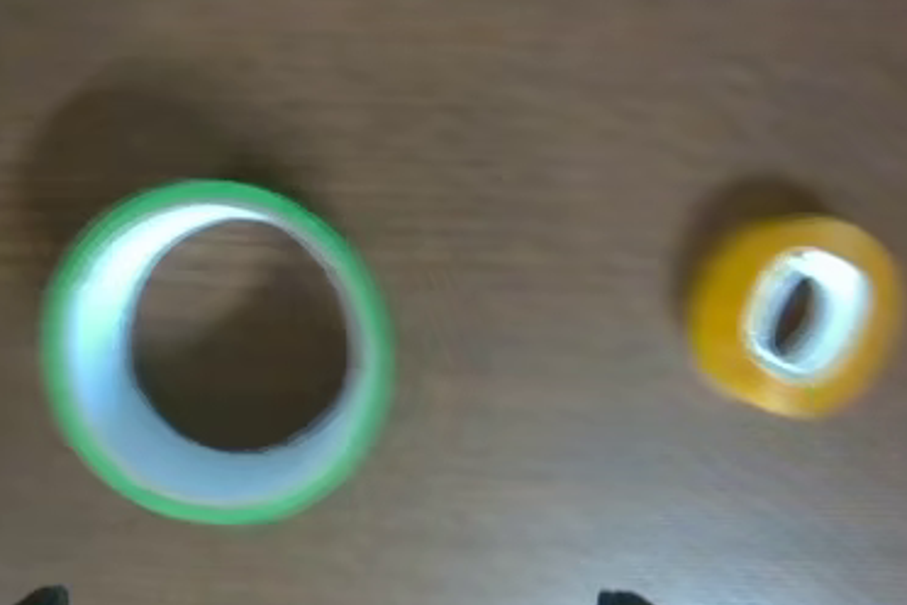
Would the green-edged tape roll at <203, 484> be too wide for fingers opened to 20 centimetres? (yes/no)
no
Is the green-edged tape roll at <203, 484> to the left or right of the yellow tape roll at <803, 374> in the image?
left
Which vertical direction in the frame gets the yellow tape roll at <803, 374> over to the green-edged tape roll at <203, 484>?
down
